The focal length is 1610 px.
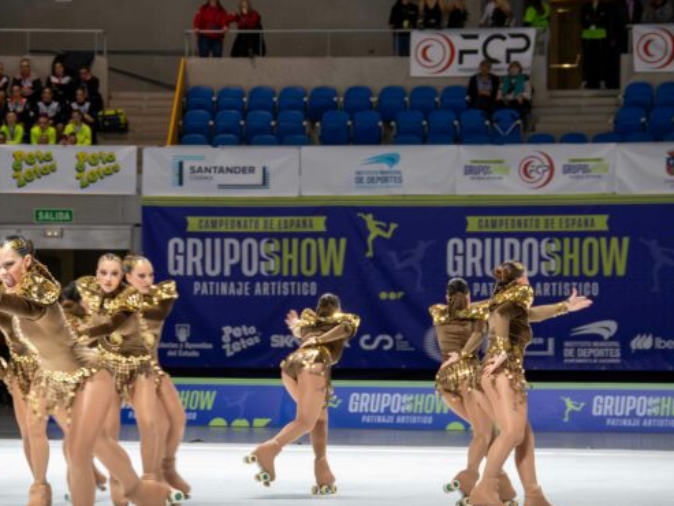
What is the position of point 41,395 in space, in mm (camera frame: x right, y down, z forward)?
(-1814, 877, 9778)

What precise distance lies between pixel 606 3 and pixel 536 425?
9435 mm

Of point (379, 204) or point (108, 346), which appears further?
point (379, 204)

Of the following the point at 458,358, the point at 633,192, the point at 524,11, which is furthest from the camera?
the point at 524,11

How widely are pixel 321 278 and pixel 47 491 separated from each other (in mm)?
14696

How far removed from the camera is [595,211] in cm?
2629

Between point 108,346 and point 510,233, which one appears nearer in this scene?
point 108,346

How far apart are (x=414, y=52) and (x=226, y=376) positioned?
6664mm

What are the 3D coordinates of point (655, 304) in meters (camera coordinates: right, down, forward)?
(5.12, 0.83, 26.16)

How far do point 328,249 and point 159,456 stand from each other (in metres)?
13.7

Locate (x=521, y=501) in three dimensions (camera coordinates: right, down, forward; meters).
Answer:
(1.67, 2.25, 14.59)

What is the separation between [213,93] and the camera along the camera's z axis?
29174mm

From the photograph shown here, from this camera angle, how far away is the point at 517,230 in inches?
1042

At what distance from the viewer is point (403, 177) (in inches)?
1037

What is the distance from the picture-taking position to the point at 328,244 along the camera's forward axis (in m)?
26.8

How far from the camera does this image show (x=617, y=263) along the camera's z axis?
26.3 metres

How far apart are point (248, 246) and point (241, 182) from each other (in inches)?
43.5

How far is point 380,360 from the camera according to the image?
26.7m

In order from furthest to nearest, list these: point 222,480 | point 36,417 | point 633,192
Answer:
point 633,192 → point 222,480 → point 36,417

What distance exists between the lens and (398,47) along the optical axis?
96.9ft

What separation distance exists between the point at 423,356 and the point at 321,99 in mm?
5251

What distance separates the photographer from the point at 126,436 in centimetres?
2297
